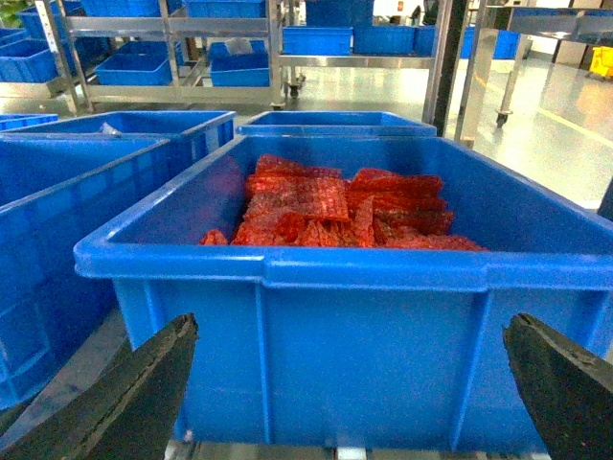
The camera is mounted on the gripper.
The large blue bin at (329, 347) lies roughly fifteen centimetres from the fingertips.
